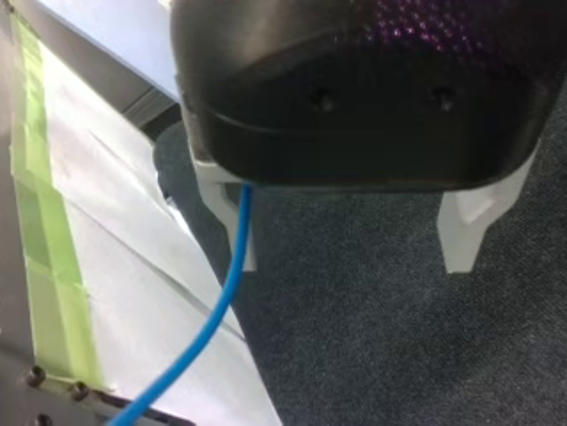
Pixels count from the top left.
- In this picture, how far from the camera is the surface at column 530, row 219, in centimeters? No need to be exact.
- 57 centimeters
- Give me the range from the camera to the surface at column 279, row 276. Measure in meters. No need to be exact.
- 0.73 meters
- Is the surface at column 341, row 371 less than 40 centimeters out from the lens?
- No
